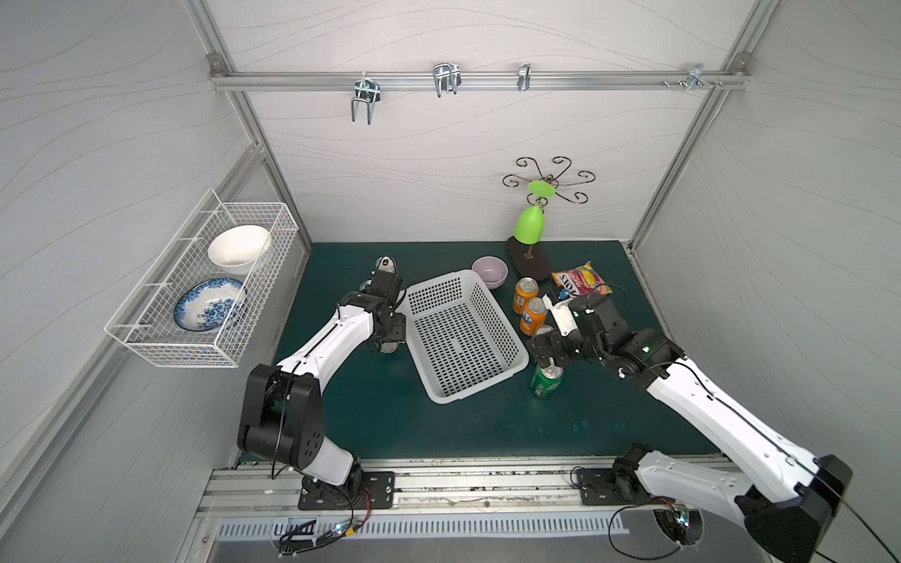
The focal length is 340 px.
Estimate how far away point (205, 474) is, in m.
0.754
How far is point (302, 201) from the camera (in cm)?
110.9
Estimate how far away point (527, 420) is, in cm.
86.8
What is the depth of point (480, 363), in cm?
94.5
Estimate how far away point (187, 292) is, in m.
0.638
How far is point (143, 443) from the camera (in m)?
0.608
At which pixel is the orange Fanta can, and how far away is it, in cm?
(525, 288), 99.3 cm
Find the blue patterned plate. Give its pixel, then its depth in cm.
(205, 306), 66.3 cm
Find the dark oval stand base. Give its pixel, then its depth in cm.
(528, 261), 118.6 cm
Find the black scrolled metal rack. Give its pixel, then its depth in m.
(545, 186), 0.951 m
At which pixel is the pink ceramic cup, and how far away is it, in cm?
(494, 271), 113.0 cm
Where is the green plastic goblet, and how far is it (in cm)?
(527, 230), 100.6 cm
